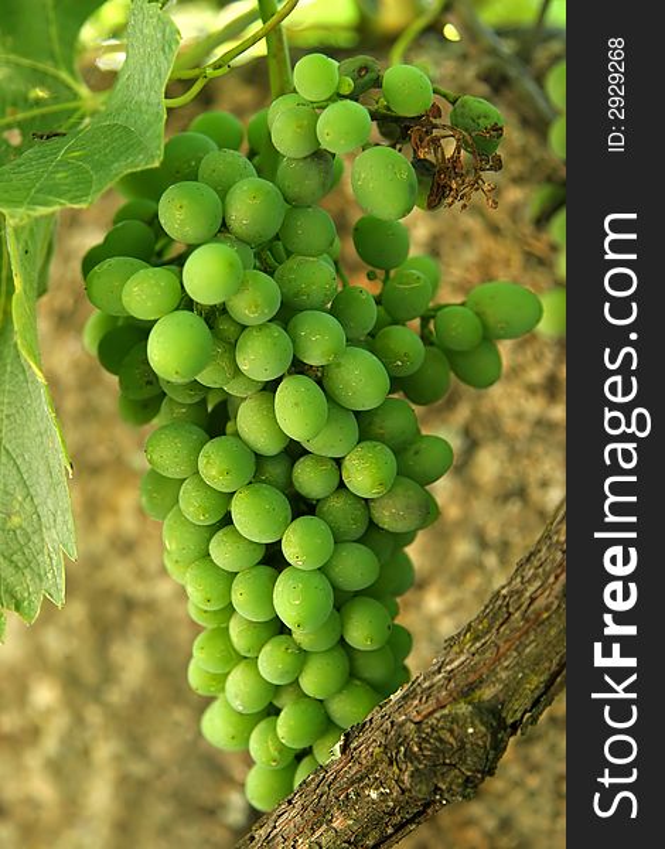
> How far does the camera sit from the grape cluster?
Around 13.9 inches
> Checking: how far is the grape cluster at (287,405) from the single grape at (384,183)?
Around 2.0 inches
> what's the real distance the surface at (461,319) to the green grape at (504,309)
Around 0.5 inches
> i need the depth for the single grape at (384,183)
Around 14.0 inches
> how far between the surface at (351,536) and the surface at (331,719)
Around 1.7 inches
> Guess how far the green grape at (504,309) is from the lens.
Around 15.9 inches
